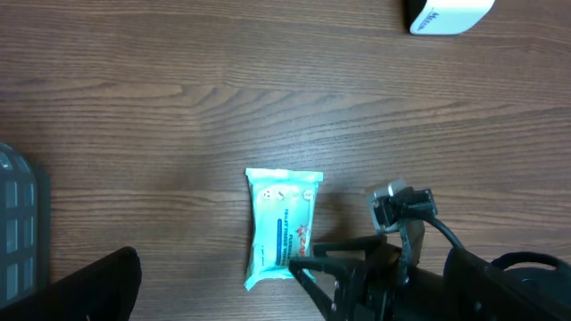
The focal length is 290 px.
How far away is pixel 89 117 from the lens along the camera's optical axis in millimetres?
318

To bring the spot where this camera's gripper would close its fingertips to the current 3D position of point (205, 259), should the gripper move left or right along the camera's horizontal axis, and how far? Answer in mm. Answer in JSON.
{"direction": "left", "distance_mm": 91}

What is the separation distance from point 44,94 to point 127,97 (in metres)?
0.09

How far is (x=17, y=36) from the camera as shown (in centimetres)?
31.5

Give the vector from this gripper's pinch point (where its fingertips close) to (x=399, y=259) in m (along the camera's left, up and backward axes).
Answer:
(-0.096, -0.049, -0.150)

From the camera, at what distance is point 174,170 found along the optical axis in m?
0.33

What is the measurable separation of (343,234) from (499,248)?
217 mm

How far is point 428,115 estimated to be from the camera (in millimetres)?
381

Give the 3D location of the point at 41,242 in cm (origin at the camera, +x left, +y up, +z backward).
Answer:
(24.8, -8.2, -28.9)

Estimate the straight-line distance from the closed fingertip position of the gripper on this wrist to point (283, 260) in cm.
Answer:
23.4

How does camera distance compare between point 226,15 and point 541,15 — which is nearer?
point 226,15

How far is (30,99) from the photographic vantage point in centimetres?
31.1

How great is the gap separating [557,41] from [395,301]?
1.542 ft

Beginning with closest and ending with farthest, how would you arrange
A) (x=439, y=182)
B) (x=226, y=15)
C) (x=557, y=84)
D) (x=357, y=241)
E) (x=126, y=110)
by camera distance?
(x=357, y=241), (x=126, y=110), (x=226, y=15), (x=439, y=182), (x=557, y=84)

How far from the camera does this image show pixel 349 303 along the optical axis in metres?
0.22

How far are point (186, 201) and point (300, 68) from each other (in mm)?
209

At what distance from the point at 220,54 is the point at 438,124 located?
0.29 m

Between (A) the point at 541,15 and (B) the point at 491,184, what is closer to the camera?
(B) the point at 491,184

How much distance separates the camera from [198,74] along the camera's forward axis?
13.41 inches

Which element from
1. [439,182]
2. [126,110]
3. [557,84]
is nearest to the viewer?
[126,110]

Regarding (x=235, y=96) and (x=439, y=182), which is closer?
(x=235, y=96)

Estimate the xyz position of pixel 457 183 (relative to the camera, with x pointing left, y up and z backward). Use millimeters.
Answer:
(-223, -29, -379)

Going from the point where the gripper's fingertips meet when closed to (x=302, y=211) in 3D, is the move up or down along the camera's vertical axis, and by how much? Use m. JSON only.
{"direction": "down", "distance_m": 0.023}

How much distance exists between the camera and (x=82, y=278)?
0.230 feet

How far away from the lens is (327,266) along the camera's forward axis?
0.25m

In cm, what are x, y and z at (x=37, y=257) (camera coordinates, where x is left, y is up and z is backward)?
(24.3, -9.3, -27.9)

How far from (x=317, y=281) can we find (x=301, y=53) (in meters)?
0.28
